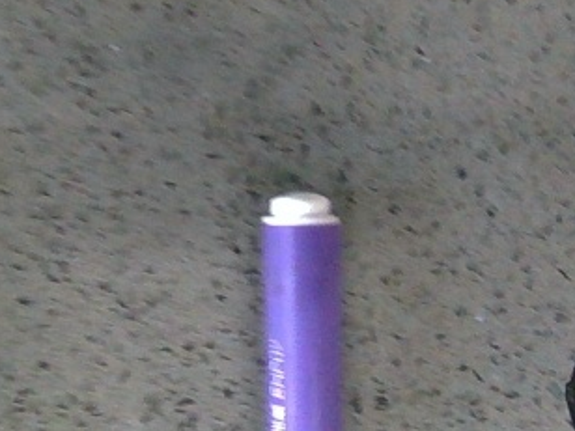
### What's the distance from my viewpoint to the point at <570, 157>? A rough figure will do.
17 centimeters.

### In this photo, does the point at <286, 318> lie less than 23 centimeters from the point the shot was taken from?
Yes.

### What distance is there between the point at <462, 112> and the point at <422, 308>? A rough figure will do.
4 centimeters.

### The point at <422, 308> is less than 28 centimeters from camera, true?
Yes.

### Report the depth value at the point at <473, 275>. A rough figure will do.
17 centimeters.

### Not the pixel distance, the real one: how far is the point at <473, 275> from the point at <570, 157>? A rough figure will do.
3 centimeters.

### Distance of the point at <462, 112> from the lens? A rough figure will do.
17 centimeters.

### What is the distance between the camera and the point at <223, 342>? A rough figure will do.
16 centimeters.

